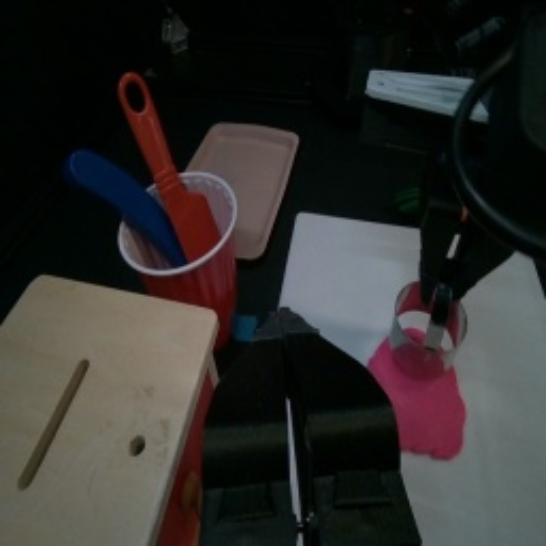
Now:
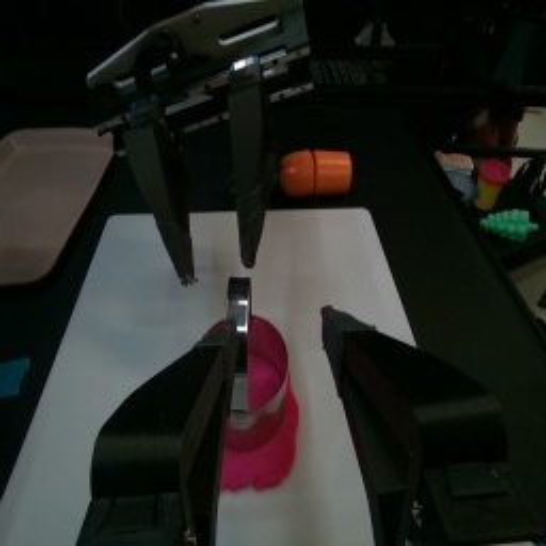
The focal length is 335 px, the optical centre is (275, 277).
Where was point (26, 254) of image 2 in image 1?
[241, 234]
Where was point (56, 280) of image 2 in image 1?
[265, 259]
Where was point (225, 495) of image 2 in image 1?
[405, 454]
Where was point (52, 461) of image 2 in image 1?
hidden
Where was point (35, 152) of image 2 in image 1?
[232, 144]
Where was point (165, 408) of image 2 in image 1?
on the gripper
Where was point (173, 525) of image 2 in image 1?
on the gripper
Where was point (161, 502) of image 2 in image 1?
on the gripper
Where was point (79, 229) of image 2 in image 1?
[276, 219]
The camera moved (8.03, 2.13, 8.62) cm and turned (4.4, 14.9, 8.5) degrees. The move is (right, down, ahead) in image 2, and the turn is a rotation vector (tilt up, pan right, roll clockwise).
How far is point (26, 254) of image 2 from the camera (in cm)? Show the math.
Match in image 1: (241, 234)
Lens distortion: small, but non-square pixels can throw off triangulation
Depth by eye ≈ 30.6 cm
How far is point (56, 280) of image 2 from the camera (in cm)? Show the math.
Match in image 1: (265, 259)
Lens distortion: small
Corrected for the turn = (265, 259) rotated by (-4.4, -14.9, -8.5) degrees = (175, 293)
Parallax in x = 175 − 56 = 119 px
Pixels from centre = 175 − 275 = -100 px
Depth = (focal length × move right − pixels from centre × move ahead) / parallax = (335 × 8.03 − (-100) × 8.62) / 119 = (2690.05 − (-862)) / 119 = 3552.05 / 119 = 29.8 cm
